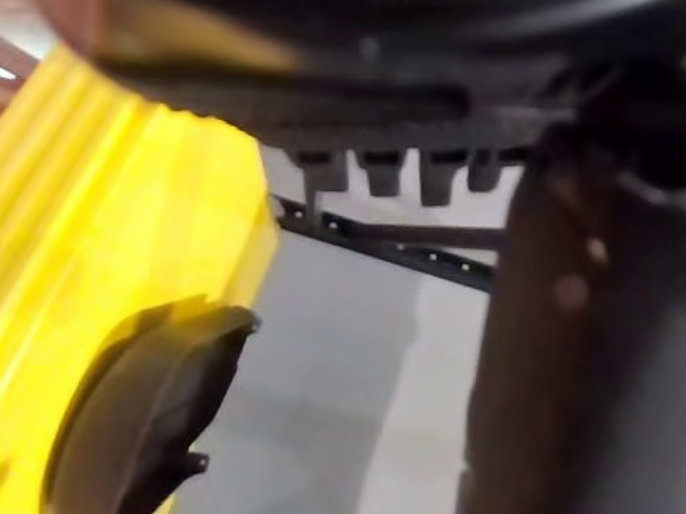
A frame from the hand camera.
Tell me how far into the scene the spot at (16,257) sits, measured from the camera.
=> It's roughly 19.6 centimeters from the lens.
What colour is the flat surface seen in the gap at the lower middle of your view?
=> Grey
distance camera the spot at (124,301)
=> I'd say 28.2 centimeters.
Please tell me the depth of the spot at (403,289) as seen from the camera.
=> It's 70.7 centimeters away.
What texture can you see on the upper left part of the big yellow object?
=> Parallel ridges
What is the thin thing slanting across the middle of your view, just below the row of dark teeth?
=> A black strip with small holes
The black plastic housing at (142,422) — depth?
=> Estimated at 27.0 centimeters.
